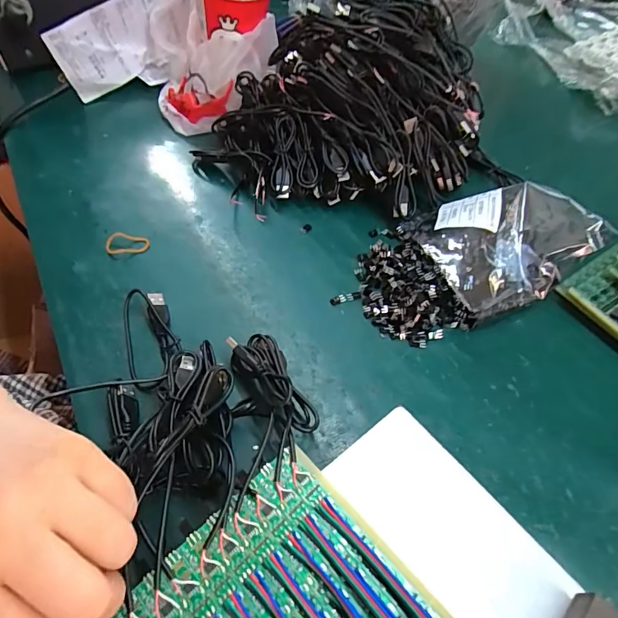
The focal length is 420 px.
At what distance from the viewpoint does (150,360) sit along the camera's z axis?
0.30 m

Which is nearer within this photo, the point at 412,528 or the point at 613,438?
the point at 412,528

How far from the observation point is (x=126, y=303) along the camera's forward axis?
0.33m

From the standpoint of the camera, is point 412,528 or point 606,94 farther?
point 606,94

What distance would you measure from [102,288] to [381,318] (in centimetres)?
22.9

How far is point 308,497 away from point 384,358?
12.8 cm

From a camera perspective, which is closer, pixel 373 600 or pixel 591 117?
pixel 373 600

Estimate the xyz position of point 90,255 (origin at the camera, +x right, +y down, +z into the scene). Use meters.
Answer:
(-0.191, -0.047, 0.357)

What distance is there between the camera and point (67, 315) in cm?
32.0

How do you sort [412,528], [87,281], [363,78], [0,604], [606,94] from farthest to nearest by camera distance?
[606,94]
[363,78]
[87,281]
[412,528]
[0,604]

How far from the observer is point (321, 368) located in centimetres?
31.4

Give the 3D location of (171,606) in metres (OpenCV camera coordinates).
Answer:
(-0.063, 0.135, 0.191)

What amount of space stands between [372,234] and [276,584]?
0.947ft

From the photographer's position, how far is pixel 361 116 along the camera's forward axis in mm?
395

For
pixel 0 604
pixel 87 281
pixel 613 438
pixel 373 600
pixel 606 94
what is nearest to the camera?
pixel 0 604

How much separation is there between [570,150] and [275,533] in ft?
2.04

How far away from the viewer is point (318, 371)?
1.025 feet

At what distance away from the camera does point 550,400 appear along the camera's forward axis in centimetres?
30.7

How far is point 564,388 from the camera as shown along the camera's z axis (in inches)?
12.34

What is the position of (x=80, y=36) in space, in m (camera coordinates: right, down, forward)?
(-0.252, -0.300, 0.445)

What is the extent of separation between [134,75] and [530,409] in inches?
22.03

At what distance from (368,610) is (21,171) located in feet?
1.58

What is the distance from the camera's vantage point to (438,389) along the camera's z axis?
0.31 meters
